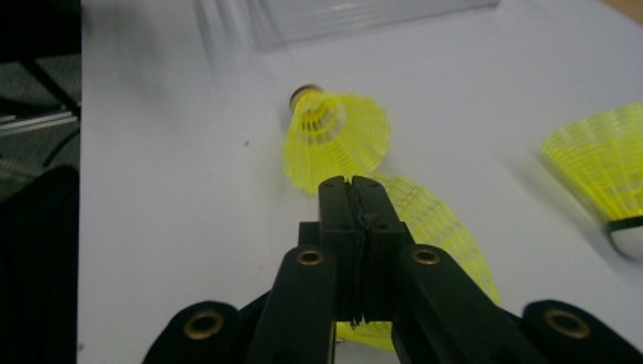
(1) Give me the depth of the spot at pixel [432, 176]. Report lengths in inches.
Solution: 8.6 inches
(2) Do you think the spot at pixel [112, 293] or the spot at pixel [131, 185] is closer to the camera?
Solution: the spot at pixel [112, 293]
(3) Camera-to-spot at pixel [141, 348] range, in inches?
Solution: 6.2 inches
